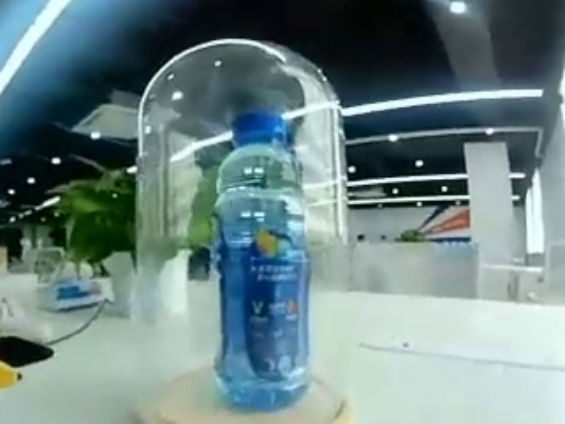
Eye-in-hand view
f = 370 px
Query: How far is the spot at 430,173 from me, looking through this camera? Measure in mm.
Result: 5027mm.
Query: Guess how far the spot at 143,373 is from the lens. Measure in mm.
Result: 338mm.
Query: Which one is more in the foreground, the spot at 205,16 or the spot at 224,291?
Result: The spot at 224,291.
